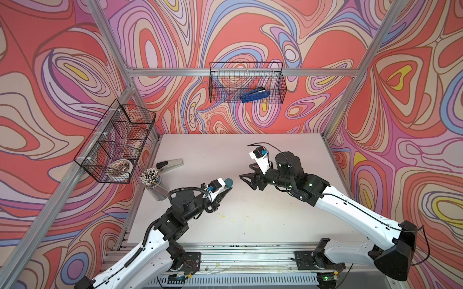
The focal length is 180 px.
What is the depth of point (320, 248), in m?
0.660
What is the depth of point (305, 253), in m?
0.770
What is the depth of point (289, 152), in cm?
56.6
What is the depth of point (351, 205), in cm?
46.2
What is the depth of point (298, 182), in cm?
54.7
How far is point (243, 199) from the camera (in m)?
0.929
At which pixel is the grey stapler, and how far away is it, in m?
(173, 164), 1.049 m
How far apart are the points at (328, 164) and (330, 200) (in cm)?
68.3
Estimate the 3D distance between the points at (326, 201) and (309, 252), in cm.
43.4
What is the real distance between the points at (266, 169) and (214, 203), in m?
0.219
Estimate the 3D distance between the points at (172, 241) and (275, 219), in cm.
52.3
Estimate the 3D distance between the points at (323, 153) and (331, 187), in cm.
70.3
